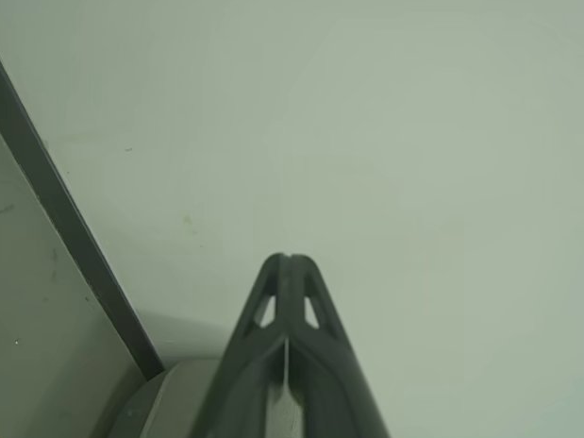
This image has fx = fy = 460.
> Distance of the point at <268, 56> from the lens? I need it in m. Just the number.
0.539
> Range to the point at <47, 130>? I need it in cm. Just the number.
62.3
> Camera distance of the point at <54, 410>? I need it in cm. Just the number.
64.8
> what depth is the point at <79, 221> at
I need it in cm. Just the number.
69.4
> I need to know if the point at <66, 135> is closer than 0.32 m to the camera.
No.
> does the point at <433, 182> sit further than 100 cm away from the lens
No.
